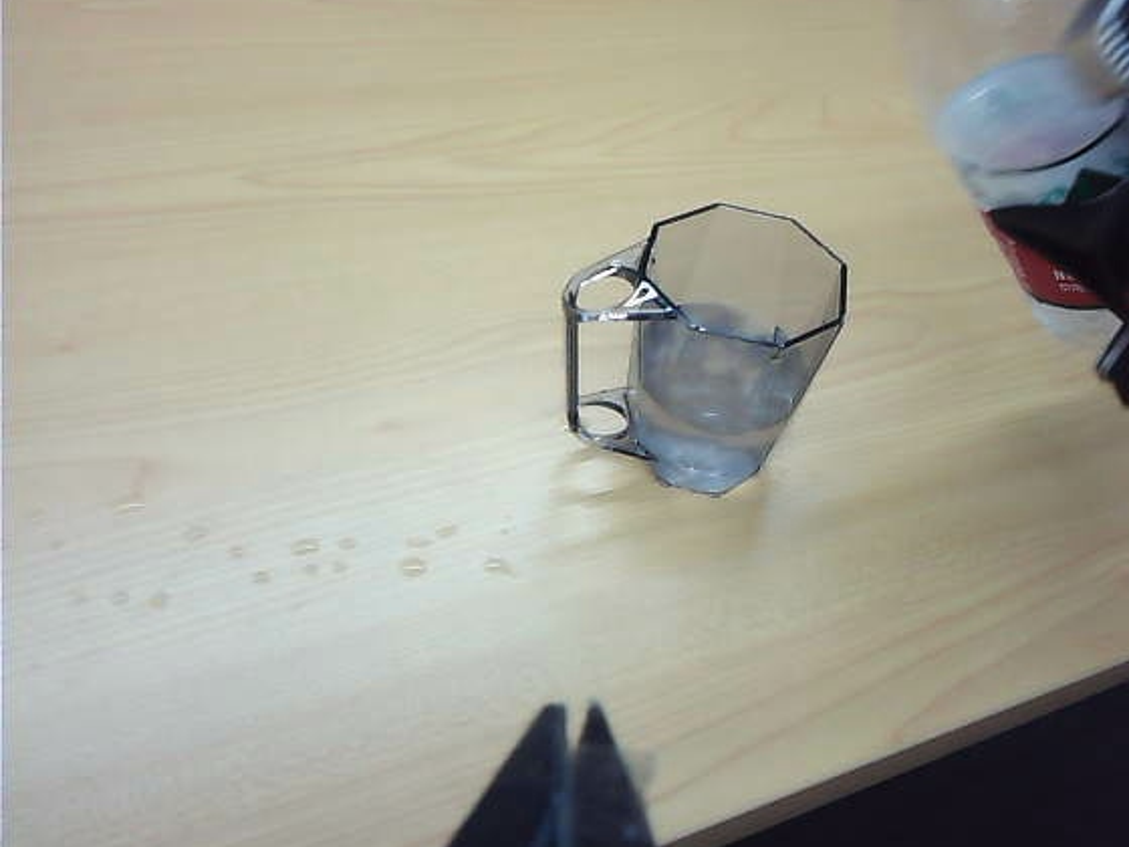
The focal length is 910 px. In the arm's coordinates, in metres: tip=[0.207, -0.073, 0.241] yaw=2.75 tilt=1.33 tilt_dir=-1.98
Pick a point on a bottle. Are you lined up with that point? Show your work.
Bottle: at (988, 9)
Where the gripper would land if lowered straight down: below the image
Gap right in the image ≈ 0.116 m
Gap up in the image ≈ 0.269 m
Image right, in the arm's axes = (cos(yaw), sin(yaw)) = (cos(2.75), sin(2.75)) = (-0.924, 0.382)
Image up, in the arm's axes = (-sin(yaw), cos(yaw)) = (-0.382, -0.924)
Move = gap right × image right + gap up × image up = 0.116 × (-0.924, 0.382) + 0.269 × (-0.382, -0.924) = (-0.210, -0.204) m
New position = tip + move = (0.207, -0.073) + (-0.210, -0.204) = (-0.003, -0.277) m
Distance to move = √((-0.210)² + (-0.204)²) = 0.293 m
Lined up (within 0.02 m)? 0.293 ≥ 0.02, so no
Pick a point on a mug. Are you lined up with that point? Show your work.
Mug: at (736, 301)
Where the gripper would land if lowered straight down: below the image
Gap right in the image ≈ 0.053 m
Gap up in the image ≈ 0.267 m
Image right, in the arm's axes = (cos(yaw), sin(yaw)) = (cos(2.75), sin(2.75)) = (-0.924, 0.382)
Image up, in the arm's axes = (-sin(yaw), cos(yaw)) = (-0.382, -0.924)
Move = gap right × image right + gap up × image up = 0.053 × (-0.924, 0.382) + 0.267 × (-0.382, -0.924) = (-0.151, -0.226) m
New position = tip + move = (0.207, -0.073) + (-0.151, -0.226) = (0.056, -0.299) m
Distance to move = √((-0.151)² + (-0.226)²) = 0.272 m
Lined up (within 0.02 m)? 0.272 ≥ 0.02, so no
